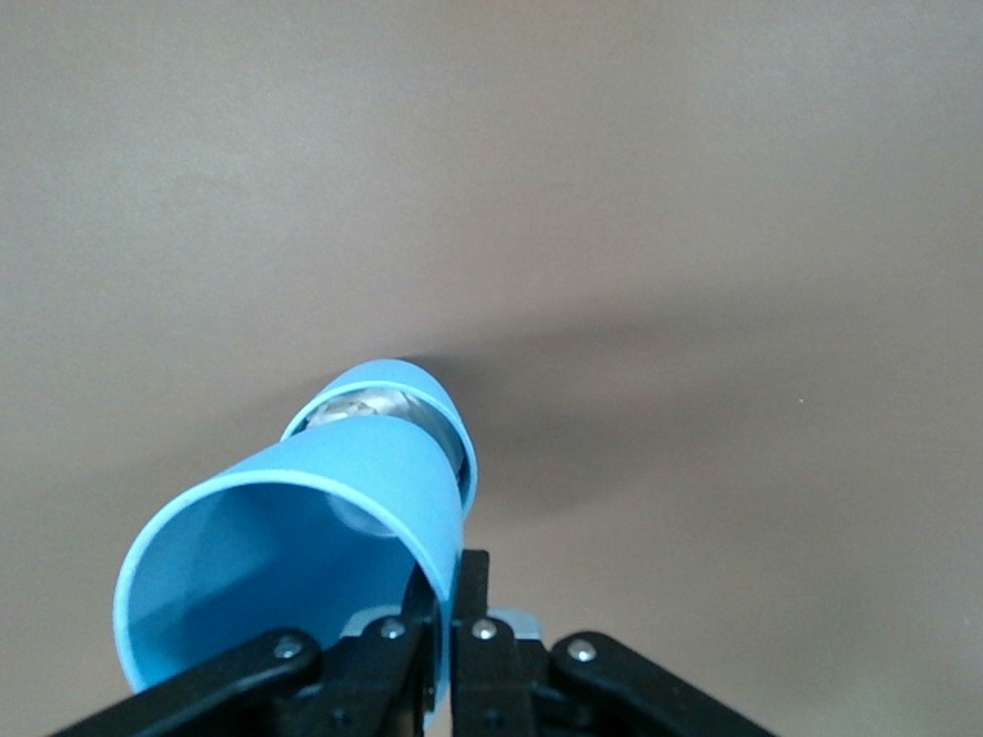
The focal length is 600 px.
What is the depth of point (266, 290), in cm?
31.3
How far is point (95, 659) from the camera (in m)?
0.34
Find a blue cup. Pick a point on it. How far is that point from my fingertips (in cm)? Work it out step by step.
Where the fingertips would meet: pixel (456, 587), depth ≈ 16.4 cm
Blue cup: pixel (309, 536), depth ≈ 20.4 cm
Ahead = object depth − fingertip depth = 20.4 − 16.4 = 4.0 cm
Right of the fingertips ≈ -5.3 cm
Down from the fingertips ≈ -0.3 cm
Straight-line distance = √(ahead² + right² + down²) = √(4.0² + (-5.3)² + (-0.3)²) = 6.6 cm
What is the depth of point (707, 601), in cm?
38.6
